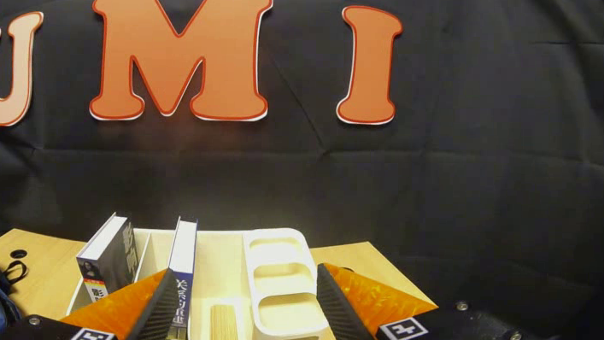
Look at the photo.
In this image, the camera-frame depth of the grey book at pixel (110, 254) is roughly 26.6 cm.
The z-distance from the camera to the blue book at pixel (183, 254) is 29.0 cm.
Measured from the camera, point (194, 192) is 52.3 cm away.
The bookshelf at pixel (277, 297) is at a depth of 34.3 cm.
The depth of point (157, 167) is 47.7 cm.
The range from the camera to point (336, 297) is 11.6 cm.
